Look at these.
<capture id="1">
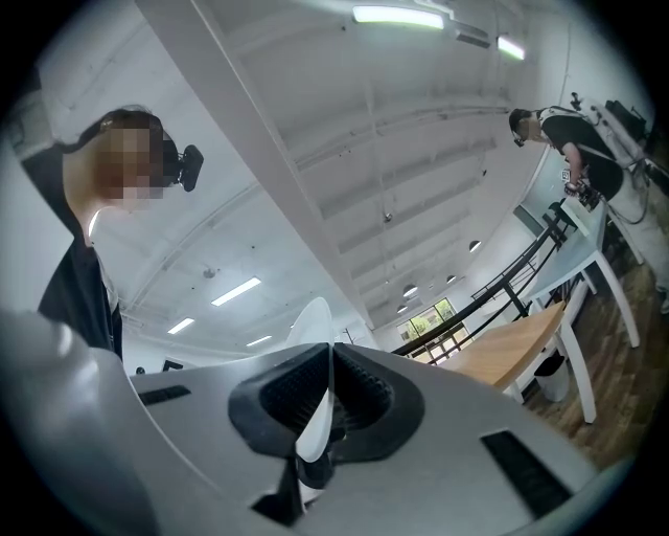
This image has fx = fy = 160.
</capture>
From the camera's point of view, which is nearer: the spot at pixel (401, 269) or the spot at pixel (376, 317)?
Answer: The spot at pixel (401, 269) sits closer.
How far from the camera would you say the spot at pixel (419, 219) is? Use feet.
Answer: Its depth is about 15.4 ft.
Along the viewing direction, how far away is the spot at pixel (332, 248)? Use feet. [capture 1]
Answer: 6.0 ft from the camera.
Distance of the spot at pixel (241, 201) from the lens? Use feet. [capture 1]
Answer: About 7.4 ft from the camera.
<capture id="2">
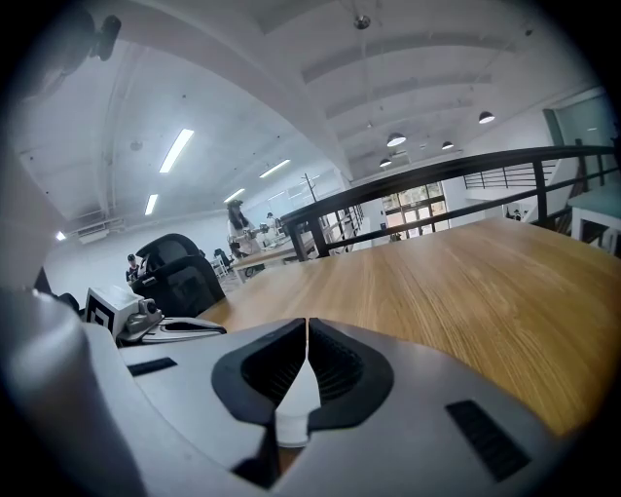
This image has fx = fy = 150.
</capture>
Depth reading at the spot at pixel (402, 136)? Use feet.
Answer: It's 9.4 ft away.
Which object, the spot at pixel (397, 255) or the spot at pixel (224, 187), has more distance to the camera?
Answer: That would be the spot at pixel (224, 187).
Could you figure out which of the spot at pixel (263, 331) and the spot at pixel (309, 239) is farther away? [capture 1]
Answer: Farther: the spot at pixel (263, 331)
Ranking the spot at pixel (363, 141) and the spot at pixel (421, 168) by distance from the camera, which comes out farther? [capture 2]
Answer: The spot at pixel (363, 141) is further away.
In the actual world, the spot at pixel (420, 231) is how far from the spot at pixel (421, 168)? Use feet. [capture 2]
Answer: I get 30.4 ft.
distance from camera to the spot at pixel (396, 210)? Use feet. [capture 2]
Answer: 25.7 ft or so.
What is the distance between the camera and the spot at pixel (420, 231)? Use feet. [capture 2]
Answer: Depth: 24.7 ft.
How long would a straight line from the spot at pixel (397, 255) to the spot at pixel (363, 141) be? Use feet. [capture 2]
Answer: Around 23.6 ft.
